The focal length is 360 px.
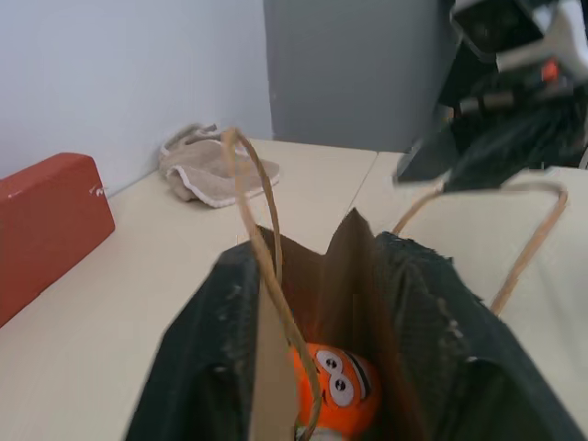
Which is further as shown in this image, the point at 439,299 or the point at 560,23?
the point at 560,23

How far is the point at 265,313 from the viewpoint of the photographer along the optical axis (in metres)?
0.08

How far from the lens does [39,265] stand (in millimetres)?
417

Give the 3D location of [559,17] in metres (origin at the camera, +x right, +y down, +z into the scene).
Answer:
(0.140, -0.108, 0.192)

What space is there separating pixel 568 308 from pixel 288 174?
0.45m

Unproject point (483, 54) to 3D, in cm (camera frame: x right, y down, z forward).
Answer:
(11.2, -9.8, 21.3)

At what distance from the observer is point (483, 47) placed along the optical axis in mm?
210

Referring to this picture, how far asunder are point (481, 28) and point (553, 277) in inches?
11.99

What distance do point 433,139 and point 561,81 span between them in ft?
0.23

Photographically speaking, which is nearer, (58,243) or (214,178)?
(58,243)

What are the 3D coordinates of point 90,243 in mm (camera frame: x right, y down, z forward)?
(-273, 30, 484)

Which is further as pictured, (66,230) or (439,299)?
(66,230)

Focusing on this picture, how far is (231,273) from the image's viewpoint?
0.08 meters

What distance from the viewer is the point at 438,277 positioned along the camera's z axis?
0.07 m

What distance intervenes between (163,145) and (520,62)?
0.60 meters

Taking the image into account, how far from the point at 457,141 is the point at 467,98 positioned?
28 mm

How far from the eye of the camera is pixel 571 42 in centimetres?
19.4

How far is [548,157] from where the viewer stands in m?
0.21

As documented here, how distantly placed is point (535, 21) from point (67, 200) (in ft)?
1.59

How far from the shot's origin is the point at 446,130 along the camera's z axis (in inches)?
9.11

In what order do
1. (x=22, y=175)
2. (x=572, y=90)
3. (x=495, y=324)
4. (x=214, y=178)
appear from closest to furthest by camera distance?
(x=495, y=324), (x=572, y=90), (x=22, y=175), (x=214, y=178)

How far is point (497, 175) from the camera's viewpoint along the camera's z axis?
0.676ft

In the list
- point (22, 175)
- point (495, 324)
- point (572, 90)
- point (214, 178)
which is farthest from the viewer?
point (214, 178)
